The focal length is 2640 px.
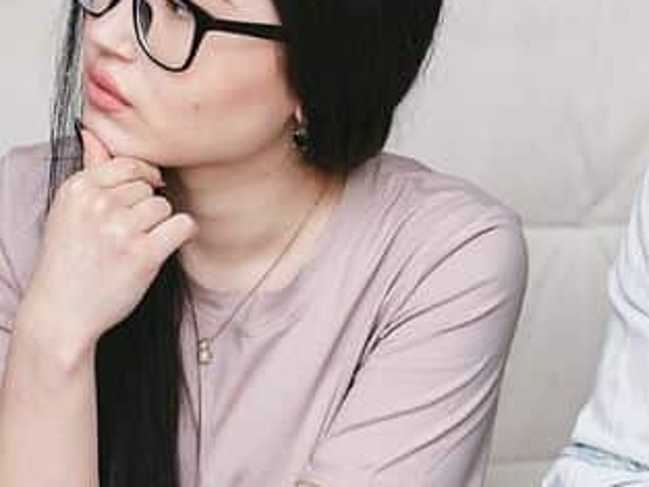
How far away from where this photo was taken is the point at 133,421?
73.4 inches

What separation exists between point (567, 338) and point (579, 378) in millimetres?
35

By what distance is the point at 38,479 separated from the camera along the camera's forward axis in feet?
5.86

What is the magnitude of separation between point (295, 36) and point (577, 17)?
19.9 inches

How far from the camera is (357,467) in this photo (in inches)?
69.7

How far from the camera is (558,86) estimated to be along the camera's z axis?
223 cm

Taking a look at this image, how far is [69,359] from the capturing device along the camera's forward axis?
1.77 meters

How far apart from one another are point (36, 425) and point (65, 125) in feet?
0.95

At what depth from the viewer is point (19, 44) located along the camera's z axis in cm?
222

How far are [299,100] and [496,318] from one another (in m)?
0.20

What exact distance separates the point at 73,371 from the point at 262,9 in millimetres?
277

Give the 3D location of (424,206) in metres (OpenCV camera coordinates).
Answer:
(0.07, -0.03, 1.87)

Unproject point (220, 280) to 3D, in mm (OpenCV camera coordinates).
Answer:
(-74, 27, 1894)

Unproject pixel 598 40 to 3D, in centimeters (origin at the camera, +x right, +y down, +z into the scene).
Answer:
(23, -17, 224)

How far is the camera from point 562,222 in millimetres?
2243

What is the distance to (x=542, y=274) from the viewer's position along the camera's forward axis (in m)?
2.25

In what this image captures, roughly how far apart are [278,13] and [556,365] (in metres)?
0.57

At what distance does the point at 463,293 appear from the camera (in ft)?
5.97
